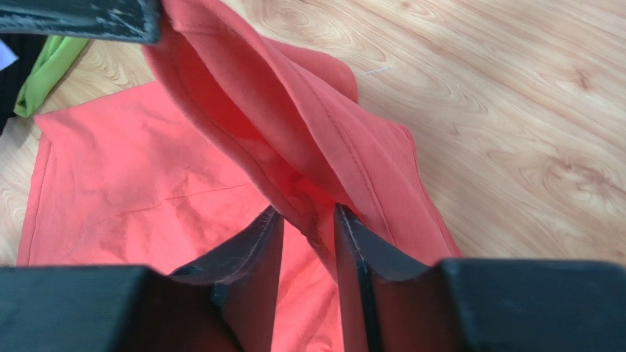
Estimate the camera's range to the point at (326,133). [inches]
~4 in
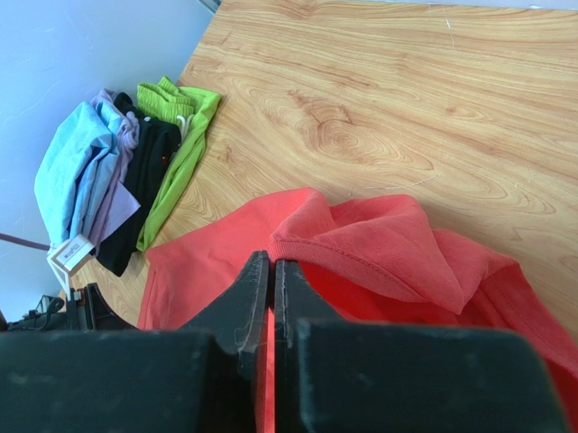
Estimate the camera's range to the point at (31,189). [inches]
~29 in
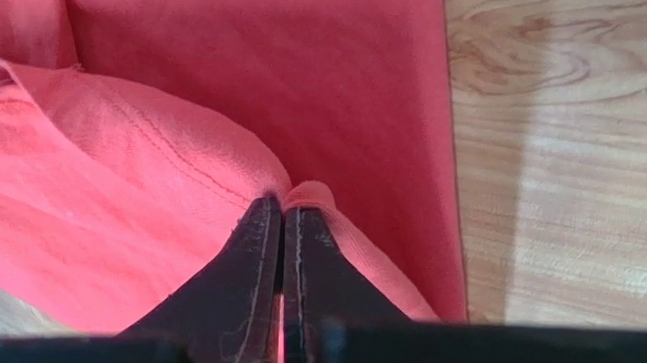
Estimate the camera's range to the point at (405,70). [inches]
~8 in
